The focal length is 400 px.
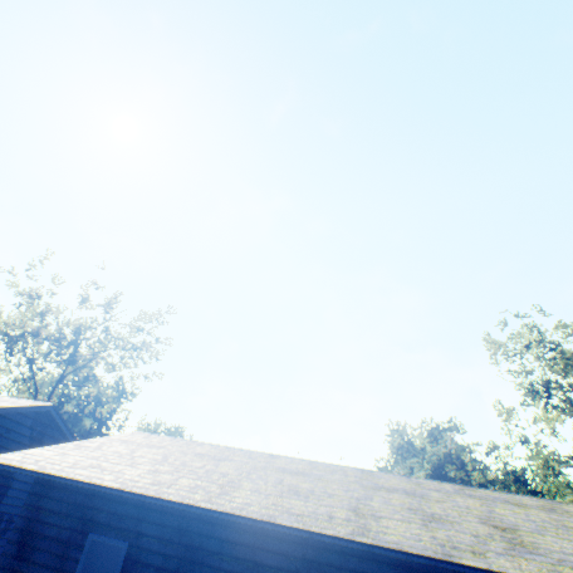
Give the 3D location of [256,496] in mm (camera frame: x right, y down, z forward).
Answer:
(-715, 4592, 9030)

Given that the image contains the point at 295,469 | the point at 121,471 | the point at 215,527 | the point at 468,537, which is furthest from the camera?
the point at 295,469

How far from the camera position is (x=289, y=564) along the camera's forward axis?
8.38 meters

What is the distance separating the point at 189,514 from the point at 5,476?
8095 millimetres

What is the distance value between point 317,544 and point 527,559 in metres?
3.65

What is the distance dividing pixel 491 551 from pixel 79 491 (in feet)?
29.2

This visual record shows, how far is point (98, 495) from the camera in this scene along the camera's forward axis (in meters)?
9.57

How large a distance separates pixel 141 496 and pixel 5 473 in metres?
7.97

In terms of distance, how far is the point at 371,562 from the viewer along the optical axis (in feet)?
27.1

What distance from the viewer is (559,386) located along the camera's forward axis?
27617 mm

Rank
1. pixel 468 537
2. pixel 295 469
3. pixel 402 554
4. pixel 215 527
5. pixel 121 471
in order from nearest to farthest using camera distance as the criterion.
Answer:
1. pixel 402 554
2. pixel 468 537
3. pixel 215 527
4. pixel 121 471
5. pixel 295 469

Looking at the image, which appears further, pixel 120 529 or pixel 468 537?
pixel 120 529

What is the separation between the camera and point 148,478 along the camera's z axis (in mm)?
9325

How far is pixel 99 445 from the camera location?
12.1 m

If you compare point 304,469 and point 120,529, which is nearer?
point 120,529

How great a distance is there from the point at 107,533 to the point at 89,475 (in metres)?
1.43

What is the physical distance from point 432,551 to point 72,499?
804cm

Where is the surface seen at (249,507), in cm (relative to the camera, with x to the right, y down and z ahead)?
(-81, 441, 827)

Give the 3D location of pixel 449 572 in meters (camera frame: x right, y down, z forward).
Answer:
(2.92, 5.25, 8.04)

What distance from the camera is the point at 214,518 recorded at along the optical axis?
899 cm

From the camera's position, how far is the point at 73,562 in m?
8.88

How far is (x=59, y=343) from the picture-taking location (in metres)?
35.0

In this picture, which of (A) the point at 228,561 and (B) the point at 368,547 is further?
(A) the point at 228,561
